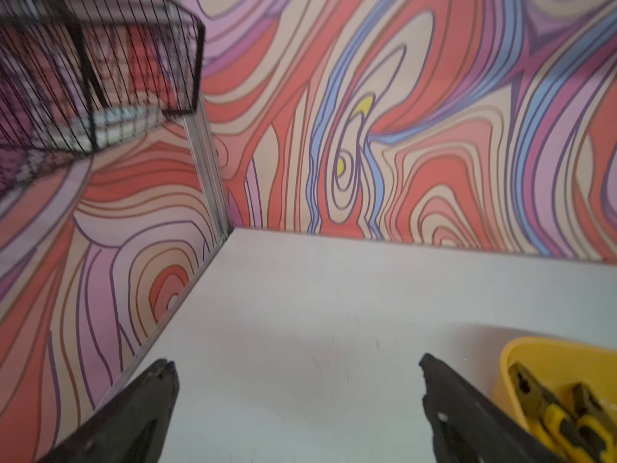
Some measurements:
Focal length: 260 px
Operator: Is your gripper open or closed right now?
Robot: It is open
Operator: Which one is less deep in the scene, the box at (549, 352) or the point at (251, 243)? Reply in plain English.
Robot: The closer one is the box at (549, 352).
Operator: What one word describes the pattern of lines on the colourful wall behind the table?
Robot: Swirly
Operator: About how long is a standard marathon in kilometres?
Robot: About 42 kilometres
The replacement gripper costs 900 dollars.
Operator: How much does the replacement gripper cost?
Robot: 900 dollars
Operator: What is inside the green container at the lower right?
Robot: The container at the lower right is yellow, not green, and it holds some yellow and black items.
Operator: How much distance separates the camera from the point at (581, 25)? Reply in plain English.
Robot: Its depth is about 0.339 m.
